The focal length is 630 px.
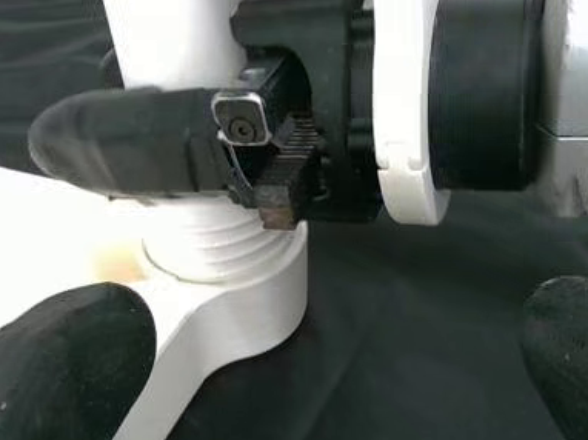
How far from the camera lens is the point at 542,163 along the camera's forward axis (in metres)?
0.128

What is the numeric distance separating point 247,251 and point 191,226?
0.87 inches

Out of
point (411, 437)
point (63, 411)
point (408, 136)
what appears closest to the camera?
point (63, 411)

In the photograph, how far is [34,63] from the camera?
445mm

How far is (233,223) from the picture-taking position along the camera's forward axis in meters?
0.196

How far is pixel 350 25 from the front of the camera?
0.130 metres

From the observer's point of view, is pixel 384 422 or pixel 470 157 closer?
pixel 470 157

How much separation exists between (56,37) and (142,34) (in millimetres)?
364

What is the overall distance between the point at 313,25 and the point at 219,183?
4.0 centimetres

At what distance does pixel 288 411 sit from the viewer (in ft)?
0.688

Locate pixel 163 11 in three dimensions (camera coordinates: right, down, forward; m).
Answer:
(-0.031, -0.049, 0.151)

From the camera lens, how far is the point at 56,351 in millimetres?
73

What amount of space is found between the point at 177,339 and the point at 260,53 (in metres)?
0.098

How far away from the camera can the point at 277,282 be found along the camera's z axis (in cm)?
21.7

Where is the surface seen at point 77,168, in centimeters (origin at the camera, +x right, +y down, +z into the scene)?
(-5.6, -1.3, 16.1)

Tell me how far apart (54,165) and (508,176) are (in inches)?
4.46

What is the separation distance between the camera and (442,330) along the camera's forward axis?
0.230 meters

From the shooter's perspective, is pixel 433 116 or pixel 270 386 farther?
pixel 270 386

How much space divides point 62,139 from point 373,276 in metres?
0.140

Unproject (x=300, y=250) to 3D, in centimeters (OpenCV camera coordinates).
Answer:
(0.2, 1.1, 22.2)

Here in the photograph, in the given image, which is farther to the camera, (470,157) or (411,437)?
(411,437)

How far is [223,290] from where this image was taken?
208mm

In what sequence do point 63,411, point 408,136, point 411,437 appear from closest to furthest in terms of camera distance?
point 63,411 < point 408,136 < point 411,437
